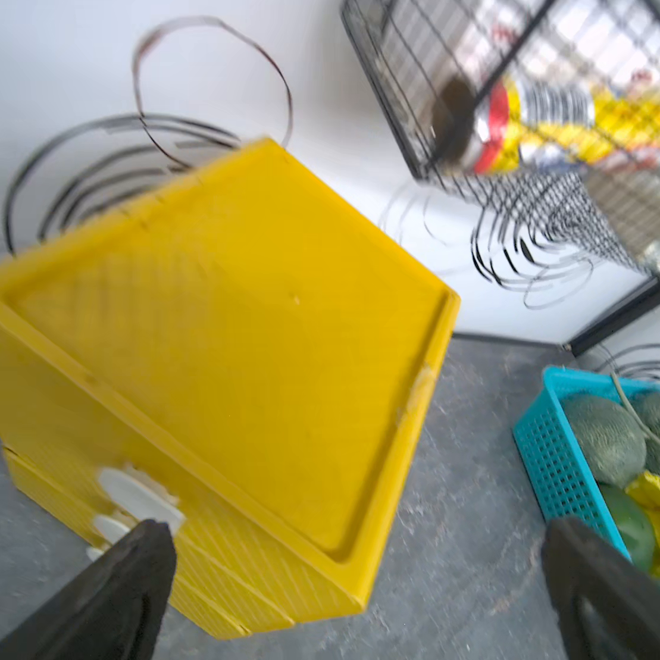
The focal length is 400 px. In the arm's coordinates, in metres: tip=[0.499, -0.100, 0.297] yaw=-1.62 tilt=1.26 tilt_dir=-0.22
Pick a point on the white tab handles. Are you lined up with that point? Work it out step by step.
White tab handles: pixel (134, 493)
Spot straight below the gripper: (262, 587)
Error right in the picture ~ -0.050 m
Error up in the picture ~ 0.035 m
Picture right, in the arm's axes = (cos(yaw), sin(yaw)) = (cos(-1.62), sin(-1.62)) = (-0.049, -0.999)
Picture up, in the arm's axes = (-sin(yaw), cos(yaw)) = (0.999, -0.049)
Move = error right * picture right + error up * picture up = -0.050 * (-0.049, -0.999) + 0.035 * (0.999, -0.049) = (0.037, 0.048) m
Target = tip + move = (0.499, -0.100) + (0.037, 0.048) = (0.536, -0.052) m
Distance to move = sqrt(0.037**2 + 0.048**2) = 0.061 m
Lined up (within 0.02 m)? 0.061 >= 0.02, so no
